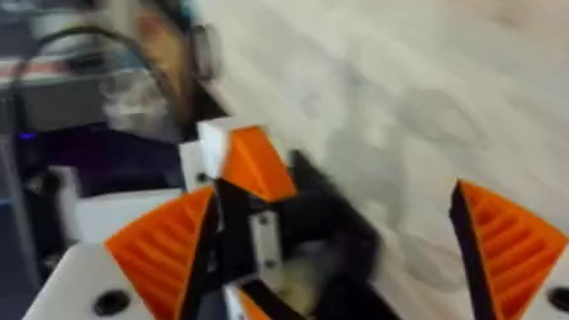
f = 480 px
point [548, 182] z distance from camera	0.298 metres.
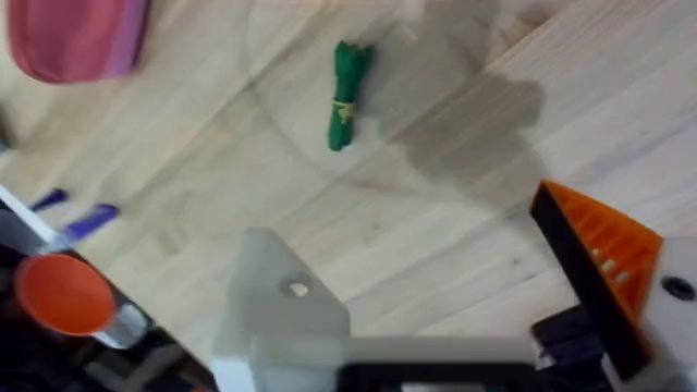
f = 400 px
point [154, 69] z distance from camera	0.431 metres.
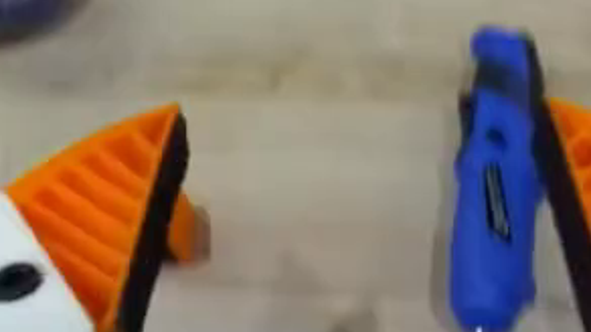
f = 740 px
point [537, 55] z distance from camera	0.478 metres.
